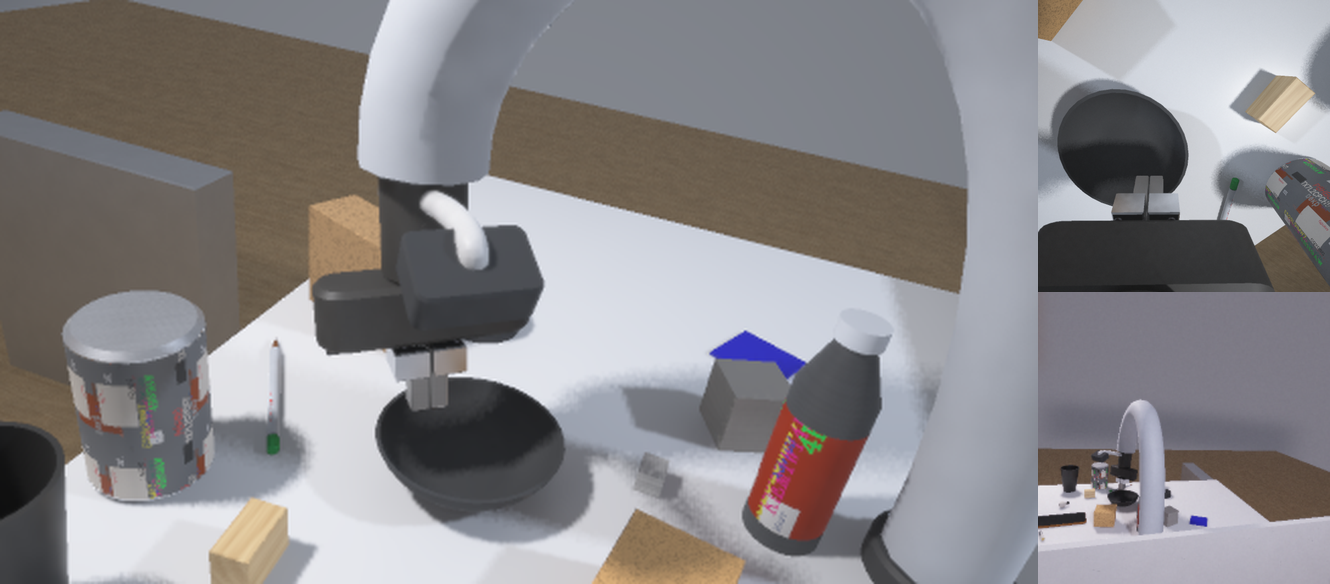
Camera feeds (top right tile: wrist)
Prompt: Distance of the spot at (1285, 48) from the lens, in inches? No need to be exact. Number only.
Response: 7

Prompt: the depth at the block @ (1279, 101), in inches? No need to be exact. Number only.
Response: 6

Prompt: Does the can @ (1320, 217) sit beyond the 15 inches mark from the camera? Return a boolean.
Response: false

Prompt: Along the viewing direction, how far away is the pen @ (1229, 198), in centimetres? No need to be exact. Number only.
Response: 23

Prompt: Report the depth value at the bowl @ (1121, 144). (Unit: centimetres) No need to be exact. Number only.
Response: 20

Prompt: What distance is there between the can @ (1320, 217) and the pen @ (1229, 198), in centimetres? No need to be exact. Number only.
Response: 9

